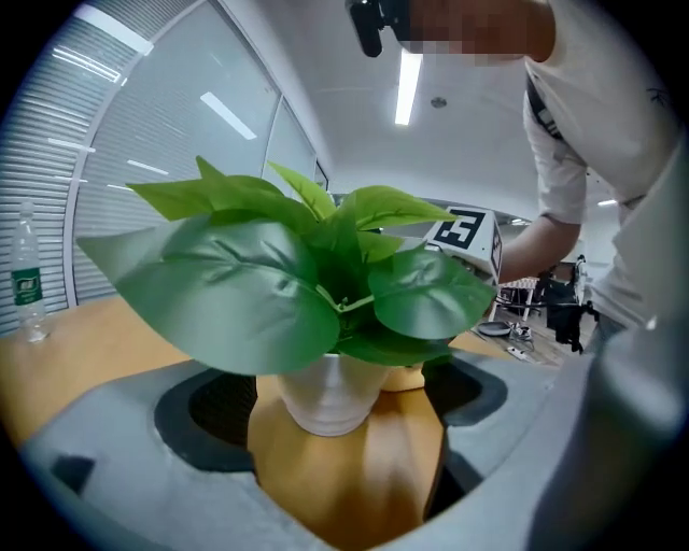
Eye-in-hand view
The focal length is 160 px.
[request] Where along the depth axis is the point at (389, 172), counting from the camera?
[A] 4.6 m
[B] 1.7 m
[C] 2.8 m
[reply] C
[request] 4.5 m: is the point at (393, 175) farther than that from the camera?
[A] No
[B] Yes
[reply] A
[request] distance camera the point at (227, 145)
[A] 0.2 m
[B] 0.4 m
[C] 0.7 m
[D] 1.3 m
[reply] C
[request] Please report the distance between the lens and the point at (453, 144).
[A] 1.1 m
[B] 2.2 m
[reply] B
[request] From where this photo was taken, how far away is the point at (424, 135)?
[A] 2.3 m
[B] 4.5 m
[reply] A
[request] Give me the range from the camera to the point at (444, 181).
[A] 4.9 m
[B] 2.6 m
[reply] B
[request] So how far away from us is the point at (432, 168) in this picture?
[A] 2.6 m
[B] 4.9 m
[reply] A
